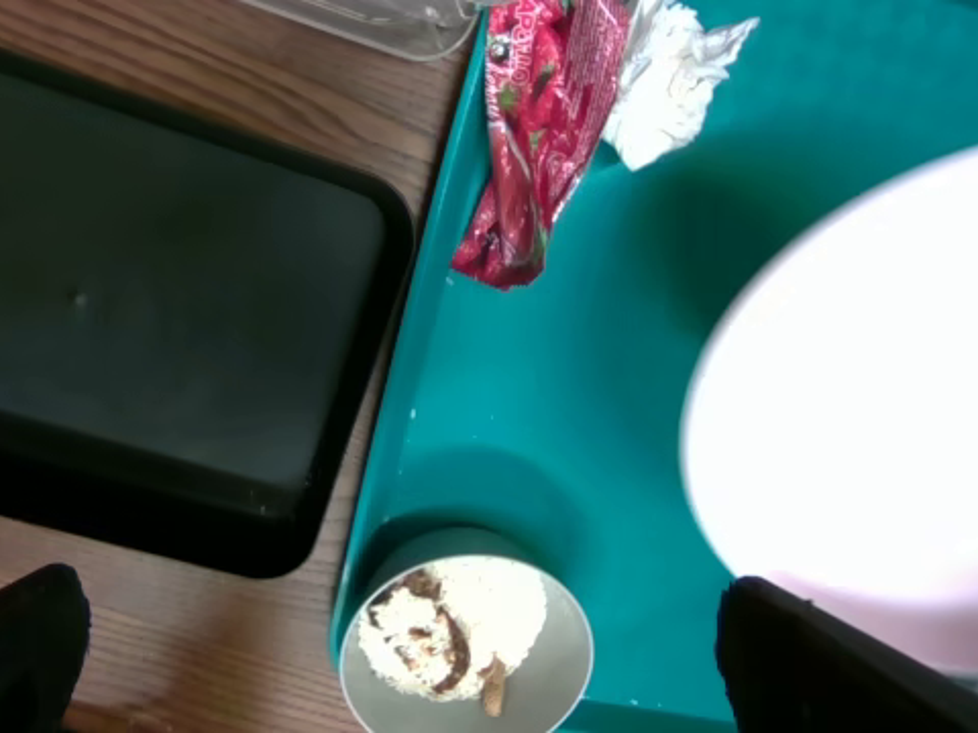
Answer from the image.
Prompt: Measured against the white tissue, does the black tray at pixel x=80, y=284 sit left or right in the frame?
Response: left

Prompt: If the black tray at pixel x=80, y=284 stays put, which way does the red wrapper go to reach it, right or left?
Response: left

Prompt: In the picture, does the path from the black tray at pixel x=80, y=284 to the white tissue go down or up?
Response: up

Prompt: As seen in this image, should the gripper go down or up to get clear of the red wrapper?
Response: down

